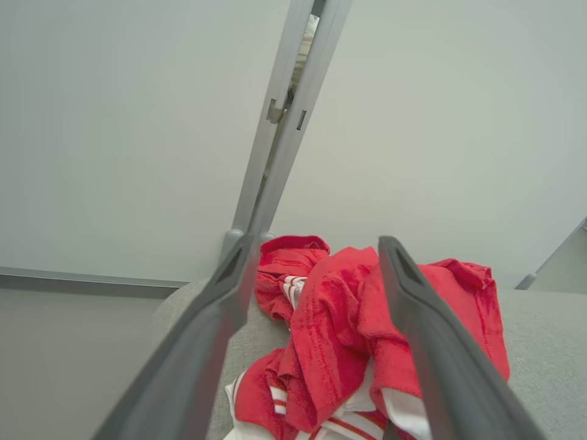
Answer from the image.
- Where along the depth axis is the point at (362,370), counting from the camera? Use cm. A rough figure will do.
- In this image, the depth of the point at (362,370) is roughly 19 cm.
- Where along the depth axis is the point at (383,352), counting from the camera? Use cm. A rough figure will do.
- In this image, the depth of the point at (383,352) is roughly 16 cm.
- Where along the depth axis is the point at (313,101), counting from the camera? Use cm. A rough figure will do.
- In this image, the depth of the point at (313,101) is roughly 54 cm.
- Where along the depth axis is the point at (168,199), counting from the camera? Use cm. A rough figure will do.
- In this image, the depth of the point at (168,199) is roughly 58 cm.
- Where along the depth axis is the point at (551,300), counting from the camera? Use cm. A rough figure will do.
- In this image, the depth of the point at (551,300) is roughly 52 cm.
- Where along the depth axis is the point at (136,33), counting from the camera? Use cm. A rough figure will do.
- In this image, the depth of the point at (136,33) is roughly 44 cm.
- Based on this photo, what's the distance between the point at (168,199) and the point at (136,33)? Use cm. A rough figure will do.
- The Euclidean distance from the point at (168,199) to the point at (136,33) measures 26 cm.
